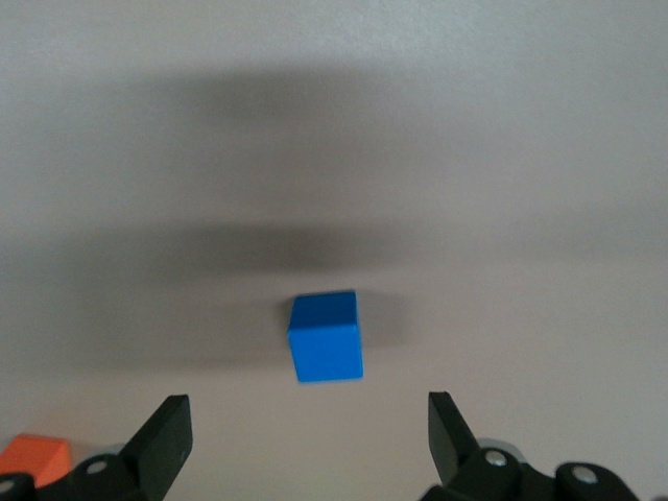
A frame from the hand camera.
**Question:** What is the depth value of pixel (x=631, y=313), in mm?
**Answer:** 328 millimetres

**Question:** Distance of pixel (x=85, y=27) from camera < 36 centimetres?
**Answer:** yep

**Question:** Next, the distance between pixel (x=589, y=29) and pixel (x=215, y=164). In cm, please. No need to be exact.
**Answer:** 25 centimetres

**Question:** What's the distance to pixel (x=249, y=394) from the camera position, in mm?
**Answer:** 375 millimetres

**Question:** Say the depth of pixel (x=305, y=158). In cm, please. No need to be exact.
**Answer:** 28 centimetres

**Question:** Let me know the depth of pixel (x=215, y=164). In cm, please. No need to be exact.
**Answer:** 28 centimetres

